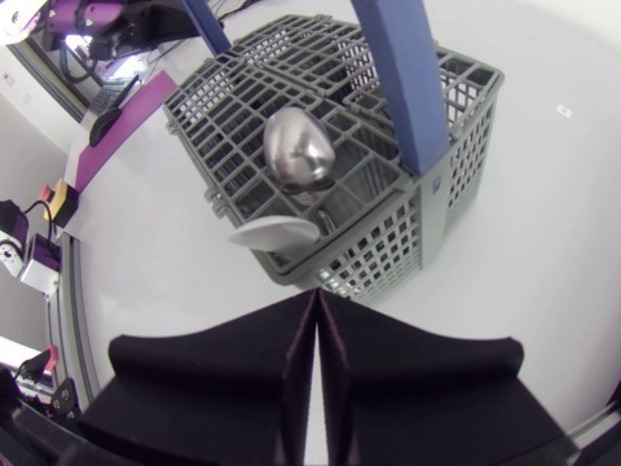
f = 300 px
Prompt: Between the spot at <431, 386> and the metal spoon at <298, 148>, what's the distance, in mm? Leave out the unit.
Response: 85

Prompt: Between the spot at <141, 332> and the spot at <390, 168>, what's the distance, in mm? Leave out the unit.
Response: 305

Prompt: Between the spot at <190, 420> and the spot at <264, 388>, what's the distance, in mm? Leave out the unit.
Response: 13

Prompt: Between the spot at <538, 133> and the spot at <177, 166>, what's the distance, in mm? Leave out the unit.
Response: 440

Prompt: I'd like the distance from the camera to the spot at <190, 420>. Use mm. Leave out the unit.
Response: 36

